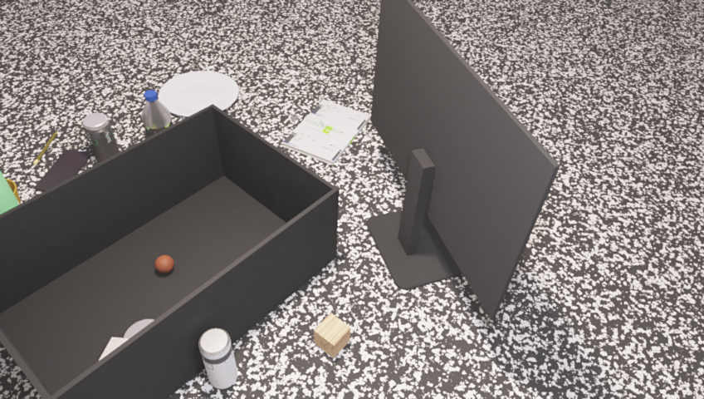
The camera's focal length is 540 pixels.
What's the depth of the can at (218, 357) in this frame? No need to be exact. -> About 93 cm.
The point at (47, 182) is how far from the block at (332, 335)? No need to be exact. -> About 84 cm.
From this vantage point, how far off is the point at (56, 255)? No need to be exact. -> About 113 cm.
Of the block at (332, 335) and the plate at (198, 92), which one is farther from the camera? -> The plate.
